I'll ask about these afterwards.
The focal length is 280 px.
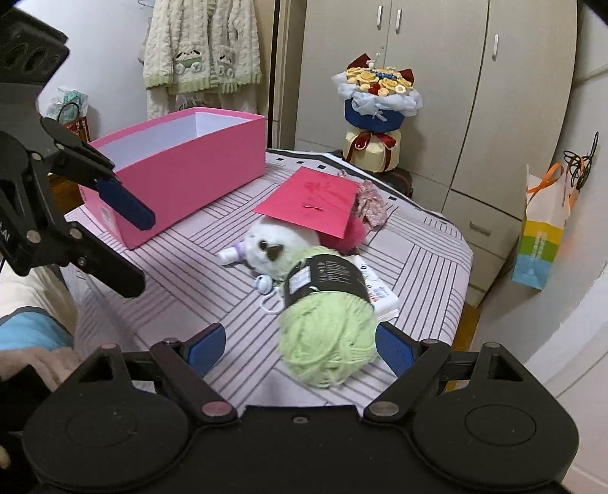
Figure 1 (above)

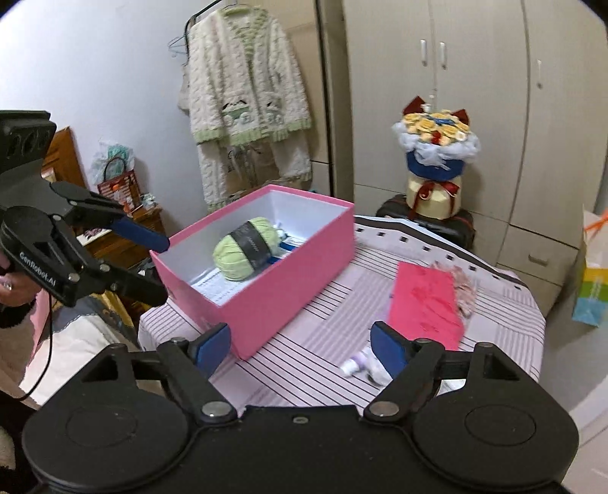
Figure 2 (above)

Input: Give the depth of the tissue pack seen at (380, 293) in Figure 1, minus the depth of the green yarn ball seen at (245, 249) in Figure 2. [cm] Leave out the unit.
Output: -17.7
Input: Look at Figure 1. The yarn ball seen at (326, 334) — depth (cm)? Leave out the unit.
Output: 19.2
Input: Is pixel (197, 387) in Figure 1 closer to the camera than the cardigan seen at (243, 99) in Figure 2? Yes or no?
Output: Yes
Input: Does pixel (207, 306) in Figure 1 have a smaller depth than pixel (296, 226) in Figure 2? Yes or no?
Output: Yes
